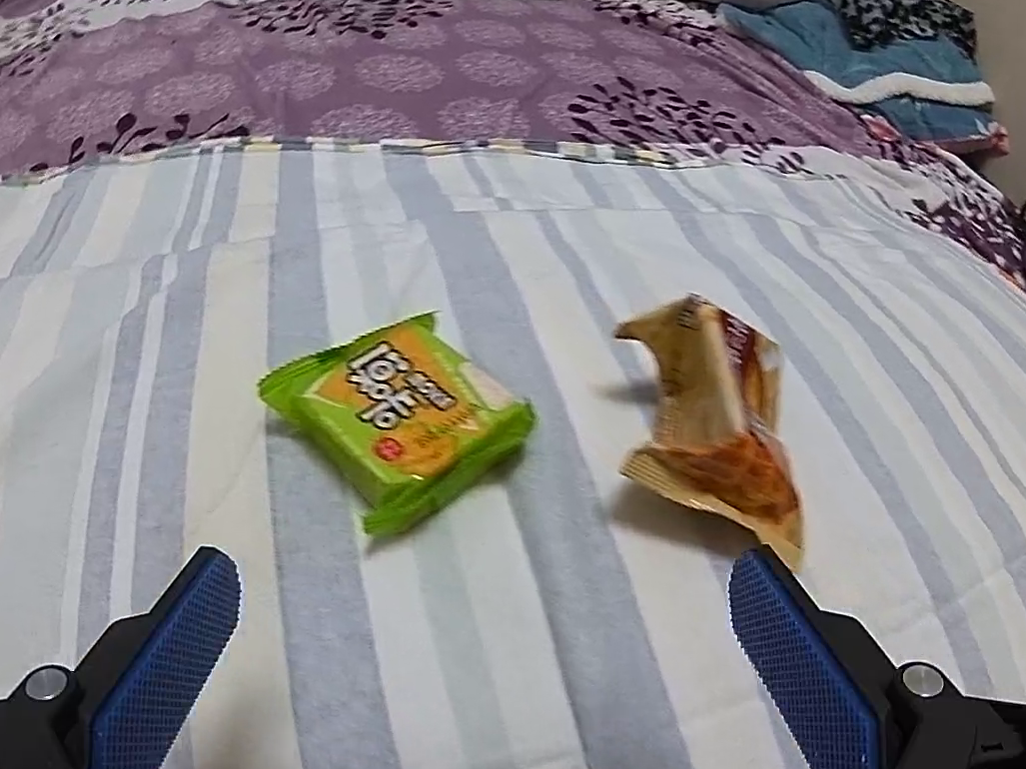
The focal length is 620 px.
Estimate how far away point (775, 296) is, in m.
0.325
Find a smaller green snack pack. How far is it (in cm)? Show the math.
Pixel: (400, 416)
Edges: (331, 462), (464, 357)
Size in the image = √((464 - 331)² + (462 - 357)²) = 169 px
True size ≈ 6.0 cm
Depth = focal length · true size / size in the image = 620 · 6.0 / 169 = 22.0 cm
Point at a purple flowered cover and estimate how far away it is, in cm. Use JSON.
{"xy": [337, 66], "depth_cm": 59.8}
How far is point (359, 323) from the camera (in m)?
0.269
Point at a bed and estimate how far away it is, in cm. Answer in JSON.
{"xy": [486, 726], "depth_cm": 15.8}
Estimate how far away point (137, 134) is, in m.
0.477
